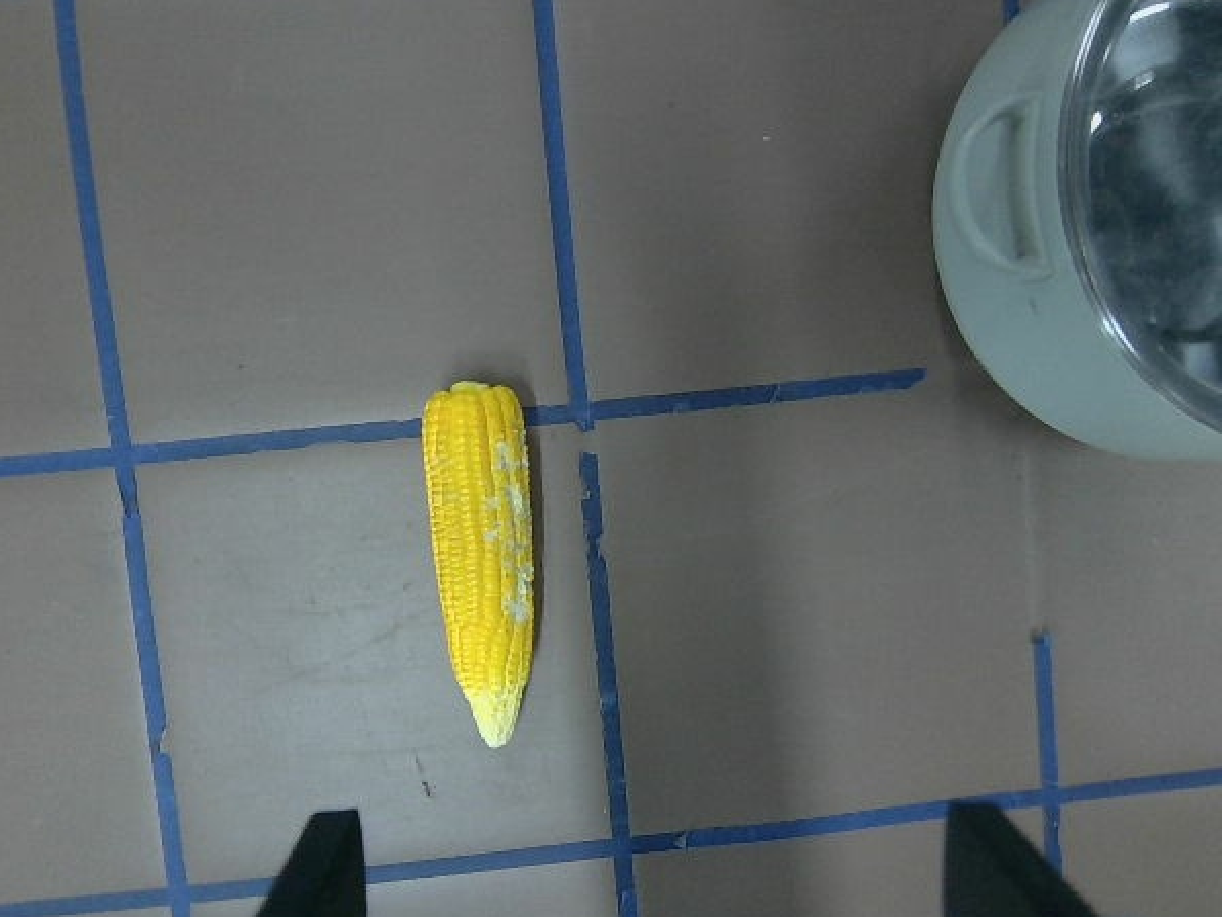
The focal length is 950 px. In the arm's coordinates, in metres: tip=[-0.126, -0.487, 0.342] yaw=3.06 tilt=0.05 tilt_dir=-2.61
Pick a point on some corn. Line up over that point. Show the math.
Corn: at (482, 578)
Going straight down, the gripper lands at: (569, 544)
Error right in the image ≈ -0.045 m
Error up in the image ≈ -0.011 m
Image right, in the arm's axes = (cos(yaw), sin(yaw)) = (cos(3.06), sin(3.06)) = (-0.997, 0.082)
Image up, in the arm's axes = (-sin(yaw), cos(yaw)) = (-0.082, -0.997)
Move = error right × image right + error up × image up = -0.045 × (-0.997, 0.082) + (-0.011) × (-0.082, -0.997) = (0.046, 0.007) m
Goal = tip + move = (-0.126, -0.487) + (0.046, 0.007) = (-0.080, -0.480) m
Distance to move = √(0.046² + 0.007²) = 0.047 m
Lined up already (within 0.02 m)? 0.047 ≥ 0.02, so no
